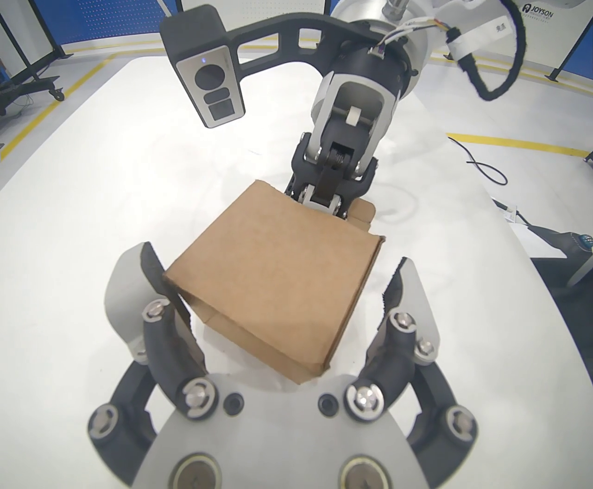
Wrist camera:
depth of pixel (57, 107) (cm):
157
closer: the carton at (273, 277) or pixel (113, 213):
carton at (273, 277)
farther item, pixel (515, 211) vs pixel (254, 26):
pixel (515, 211)
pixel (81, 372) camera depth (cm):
14
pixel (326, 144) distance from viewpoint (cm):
11
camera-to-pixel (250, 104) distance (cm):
35
